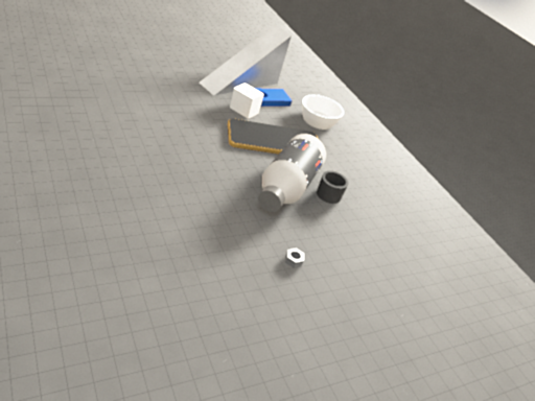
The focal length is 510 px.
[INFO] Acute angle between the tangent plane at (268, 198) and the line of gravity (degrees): 0
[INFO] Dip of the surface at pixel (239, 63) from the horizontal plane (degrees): 33
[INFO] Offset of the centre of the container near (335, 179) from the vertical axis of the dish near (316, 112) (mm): 196
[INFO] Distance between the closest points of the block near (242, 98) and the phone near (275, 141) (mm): 18
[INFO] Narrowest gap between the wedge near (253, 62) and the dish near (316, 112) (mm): 85
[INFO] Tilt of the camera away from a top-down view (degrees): 52
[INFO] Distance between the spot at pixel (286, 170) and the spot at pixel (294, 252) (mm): 103
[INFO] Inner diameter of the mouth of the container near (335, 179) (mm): 30
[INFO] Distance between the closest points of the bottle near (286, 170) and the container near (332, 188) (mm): 7
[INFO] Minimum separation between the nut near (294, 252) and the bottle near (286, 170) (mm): 54
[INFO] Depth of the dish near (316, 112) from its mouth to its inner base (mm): 24
